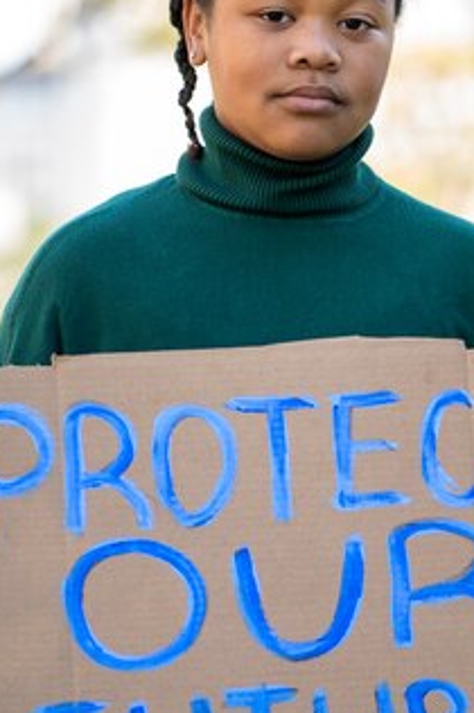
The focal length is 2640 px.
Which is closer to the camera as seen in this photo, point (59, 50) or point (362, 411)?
point (362, 411)

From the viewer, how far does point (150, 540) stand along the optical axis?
8.40 ft

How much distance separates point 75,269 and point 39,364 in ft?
0.34

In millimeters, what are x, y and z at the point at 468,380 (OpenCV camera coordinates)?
(229, 23, 2608)

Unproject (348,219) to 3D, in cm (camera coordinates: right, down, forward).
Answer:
(11, -14, 270)

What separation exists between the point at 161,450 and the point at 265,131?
34cm

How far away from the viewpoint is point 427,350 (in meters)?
2.60

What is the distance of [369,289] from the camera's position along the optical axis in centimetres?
266

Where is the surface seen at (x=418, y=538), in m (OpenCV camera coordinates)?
(0.18, 0.18, 2.57)

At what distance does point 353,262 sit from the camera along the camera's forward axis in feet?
8.76

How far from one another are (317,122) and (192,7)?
0.85ft

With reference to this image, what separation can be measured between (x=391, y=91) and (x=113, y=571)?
24262 millimetres

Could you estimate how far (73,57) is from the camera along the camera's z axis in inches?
560

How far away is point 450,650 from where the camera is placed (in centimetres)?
256

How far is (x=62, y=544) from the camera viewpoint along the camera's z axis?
255cm

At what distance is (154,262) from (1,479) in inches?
10.9

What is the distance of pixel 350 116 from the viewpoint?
2.64 meters

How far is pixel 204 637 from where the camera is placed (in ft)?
8.35

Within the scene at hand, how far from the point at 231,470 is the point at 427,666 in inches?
10.6

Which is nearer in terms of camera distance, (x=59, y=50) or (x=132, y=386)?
(x=132, y=386)

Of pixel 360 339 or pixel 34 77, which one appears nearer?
pixel 360 339
